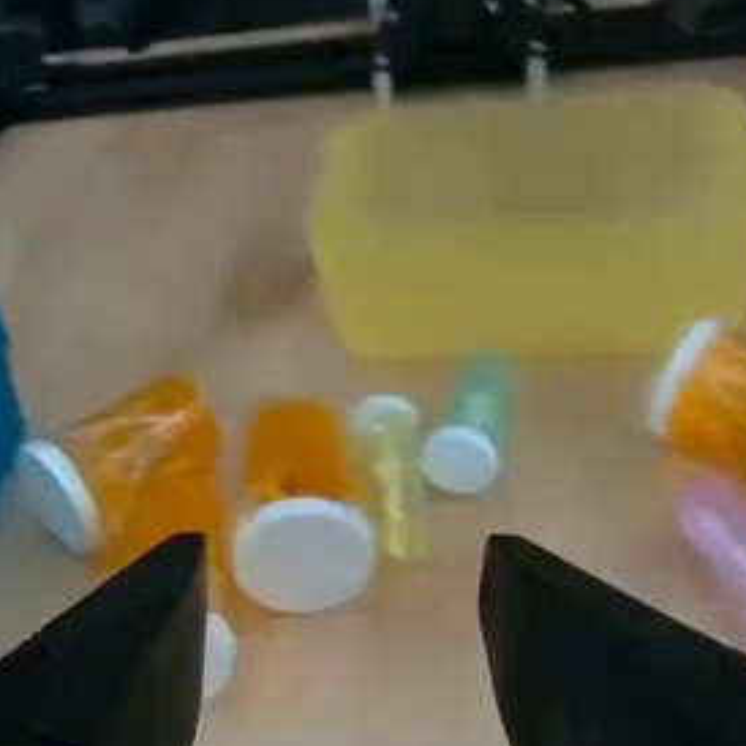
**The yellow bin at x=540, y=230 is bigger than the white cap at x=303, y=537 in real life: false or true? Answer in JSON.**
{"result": "true"}

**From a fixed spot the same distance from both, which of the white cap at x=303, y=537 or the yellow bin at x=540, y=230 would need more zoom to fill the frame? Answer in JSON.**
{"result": "the white cap"}

